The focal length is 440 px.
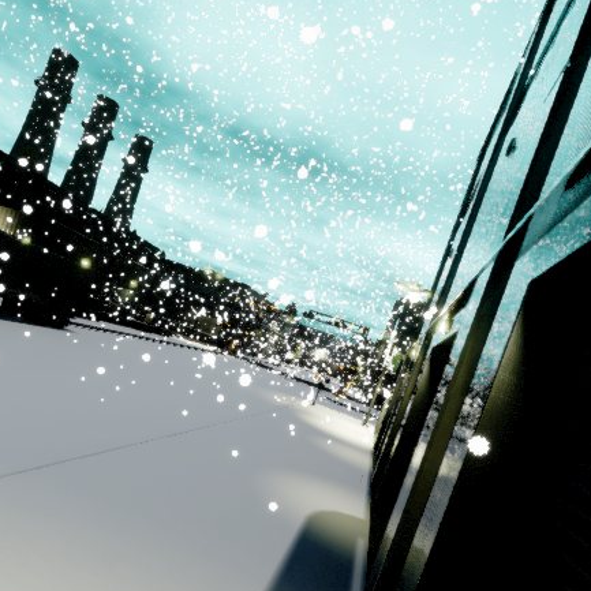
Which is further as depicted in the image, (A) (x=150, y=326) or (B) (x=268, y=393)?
(A) (x=150, y=326)

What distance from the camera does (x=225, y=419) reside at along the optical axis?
571 inches

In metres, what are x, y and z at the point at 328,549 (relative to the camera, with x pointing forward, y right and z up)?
(7.12, 0.54, -4.34)

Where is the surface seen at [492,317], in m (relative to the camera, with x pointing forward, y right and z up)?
(5.60, 2.32, -0.31)

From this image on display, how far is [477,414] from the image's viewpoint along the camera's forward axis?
4.59 metres

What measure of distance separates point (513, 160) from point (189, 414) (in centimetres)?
1160

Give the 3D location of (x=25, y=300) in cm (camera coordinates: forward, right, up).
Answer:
(2195, -1457, -32)

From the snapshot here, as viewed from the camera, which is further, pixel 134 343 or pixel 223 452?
pixel 134 343

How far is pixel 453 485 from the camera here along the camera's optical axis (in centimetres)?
438

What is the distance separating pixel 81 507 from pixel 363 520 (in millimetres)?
6359

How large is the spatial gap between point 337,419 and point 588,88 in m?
24.4

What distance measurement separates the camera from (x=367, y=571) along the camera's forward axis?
7.18m

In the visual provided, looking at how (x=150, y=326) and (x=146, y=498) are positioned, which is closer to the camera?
(x=146, y=498)

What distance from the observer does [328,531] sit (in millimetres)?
7941

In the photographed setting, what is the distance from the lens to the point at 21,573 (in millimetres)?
3661

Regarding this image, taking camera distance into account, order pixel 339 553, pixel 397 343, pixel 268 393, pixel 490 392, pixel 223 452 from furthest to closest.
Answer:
pixel 397 343 → pixel 268 393 → pixel 223 452 → pixel 339 553 → pixel 490 392

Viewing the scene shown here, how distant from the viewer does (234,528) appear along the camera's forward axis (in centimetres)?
649

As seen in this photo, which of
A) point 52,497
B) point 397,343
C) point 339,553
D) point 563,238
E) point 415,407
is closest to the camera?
point 563,238

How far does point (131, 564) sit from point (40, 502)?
1555 millimetres

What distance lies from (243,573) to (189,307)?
67.1 m

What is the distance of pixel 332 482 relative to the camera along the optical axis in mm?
11641

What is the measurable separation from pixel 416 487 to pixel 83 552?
4.00 meters

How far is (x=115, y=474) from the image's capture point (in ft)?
22.2
